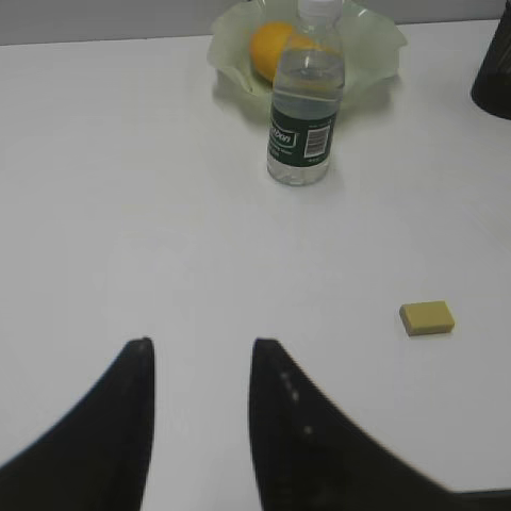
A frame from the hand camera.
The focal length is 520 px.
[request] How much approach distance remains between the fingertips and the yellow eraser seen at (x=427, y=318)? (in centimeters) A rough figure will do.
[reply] 24 cm.
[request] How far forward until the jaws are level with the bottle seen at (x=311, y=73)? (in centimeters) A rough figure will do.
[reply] 34 cm.
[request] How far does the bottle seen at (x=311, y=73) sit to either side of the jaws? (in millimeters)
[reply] Right 91 mm.
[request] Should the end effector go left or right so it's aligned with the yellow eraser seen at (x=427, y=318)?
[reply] Right.
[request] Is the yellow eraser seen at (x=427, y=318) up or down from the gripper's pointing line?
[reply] Down.
